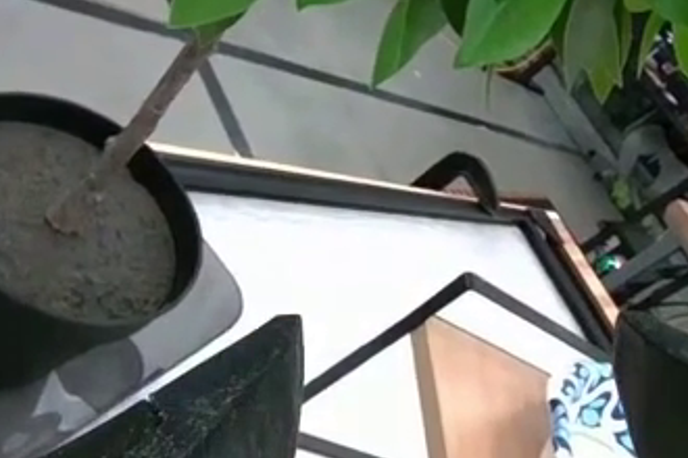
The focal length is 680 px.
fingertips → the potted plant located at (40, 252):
23.1 cm
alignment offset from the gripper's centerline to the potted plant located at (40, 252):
left by 15.9 cm, down by 5.0 cm
